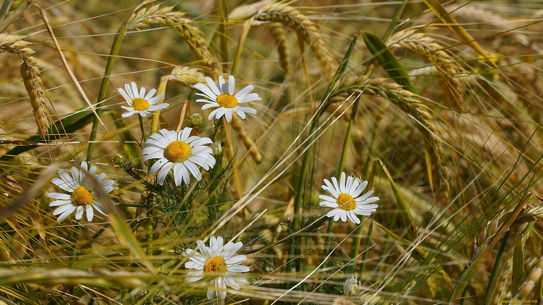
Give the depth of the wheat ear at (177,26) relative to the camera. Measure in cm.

Approximately 24.3 cm.

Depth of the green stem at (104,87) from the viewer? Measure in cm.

Approximately 22.5 cm.

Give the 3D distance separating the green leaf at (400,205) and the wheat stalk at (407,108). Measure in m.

Approximately 0.059 m.

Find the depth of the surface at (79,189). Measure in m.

Approximately 0.180 m.

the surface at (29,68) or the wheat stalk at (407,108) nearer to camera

The surface at (29,68).

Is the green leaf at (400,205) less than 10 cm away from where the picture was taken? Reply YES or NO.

NO.

